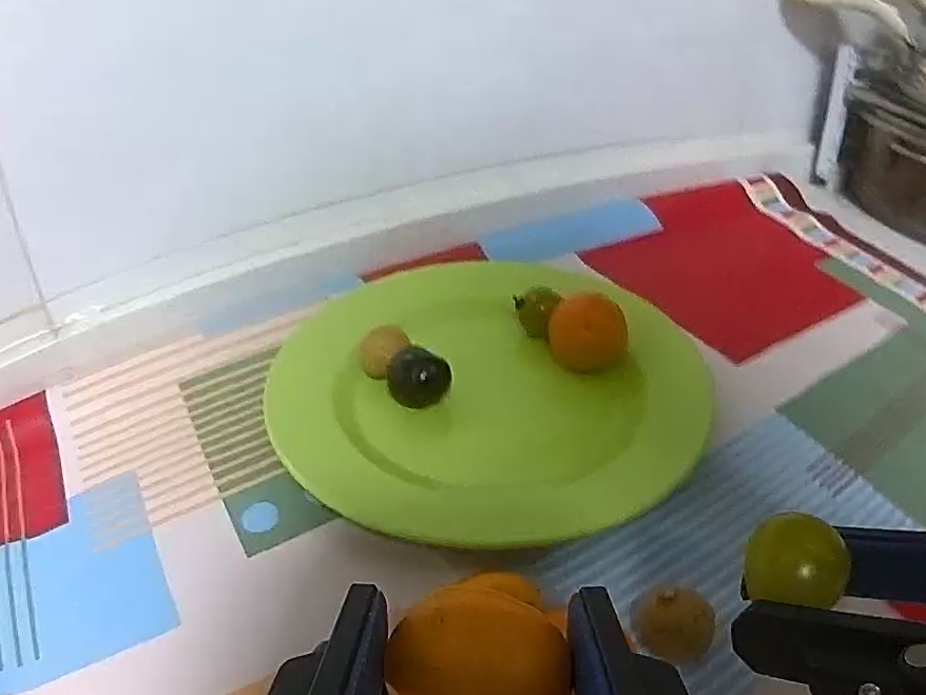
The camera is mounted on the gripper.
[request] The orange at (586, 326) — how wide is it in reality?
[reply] About 4.1 centimetres
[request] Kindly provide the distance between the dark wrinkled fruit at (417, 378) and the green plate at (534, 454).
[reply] About 6.5 centimetres
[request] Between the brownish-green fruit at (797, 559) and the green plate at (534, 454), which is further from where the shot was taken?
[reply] The green plate
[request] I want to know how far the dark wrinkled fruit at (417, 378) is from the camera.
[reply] About 30.2 centimetres
